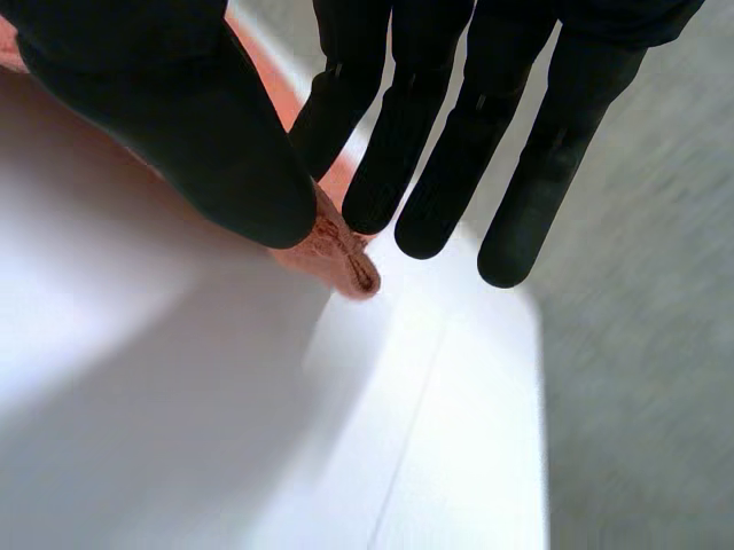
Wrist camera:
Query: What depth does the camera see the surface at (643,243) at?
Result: About 56cm
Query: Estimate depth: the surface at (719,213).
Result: About 51cm
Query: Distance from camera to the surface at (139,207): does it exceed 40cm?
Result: No
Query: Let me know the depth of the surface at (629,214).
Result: About 55cm
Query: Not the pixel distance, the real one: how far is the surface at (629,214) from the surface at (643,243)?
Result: About 5cm
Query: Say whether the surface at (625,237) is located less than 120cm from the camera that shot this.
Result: Yes
